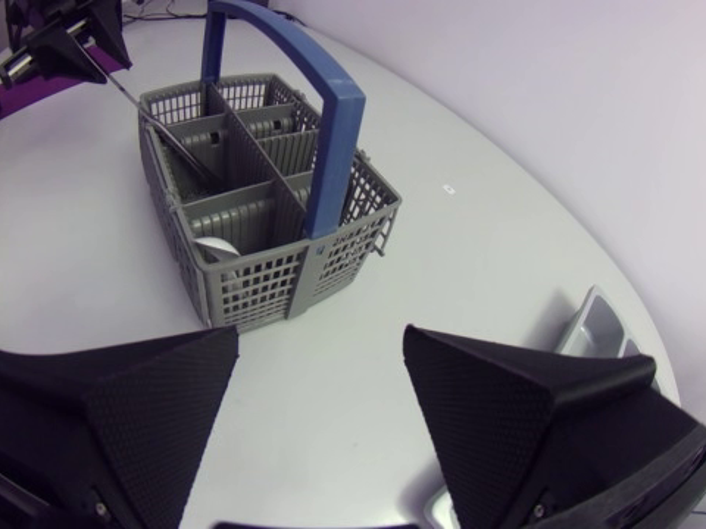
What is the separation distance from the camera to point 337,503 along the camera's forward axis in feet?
0.69

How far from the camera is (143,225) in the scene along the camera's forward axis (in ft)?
0.97

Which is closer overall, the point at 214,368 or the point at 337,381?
the point at 214,368

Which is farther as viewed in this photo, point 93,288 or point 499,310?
point 499,310

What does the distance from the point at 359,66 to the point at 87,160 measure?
0.62 meters

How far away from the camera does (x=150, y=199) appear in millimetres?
317

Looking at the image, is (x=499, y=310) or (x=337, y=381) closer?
(x=337, y=381)

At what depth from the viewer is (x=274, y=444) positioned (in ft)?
0.73

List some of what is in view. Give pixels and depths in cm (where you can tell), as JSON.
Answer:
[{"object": "organizer", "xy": [590, 318]}, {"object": "basket", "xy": [259, 287], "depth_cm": 20.9}]

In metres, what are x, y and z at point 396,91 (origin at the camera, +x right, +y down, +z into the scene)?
(0.099, -0.368, 0.646)

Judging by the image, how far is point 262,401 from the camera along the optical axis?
0.792ft

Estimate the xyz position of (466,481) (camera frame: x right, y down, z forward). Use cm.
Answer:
(2.9, 5.4, 6.7)

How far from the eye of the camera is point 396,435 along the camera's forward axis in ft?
0.83

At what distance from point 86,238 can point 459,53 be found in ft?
2.45

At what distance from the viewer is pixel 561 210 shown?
22.18 inches

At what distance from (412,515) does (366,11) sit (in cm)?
96.9

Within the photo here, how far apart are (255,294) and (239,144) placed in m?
0.14

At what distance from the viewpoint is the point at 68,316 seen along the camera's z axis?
21.7 cm
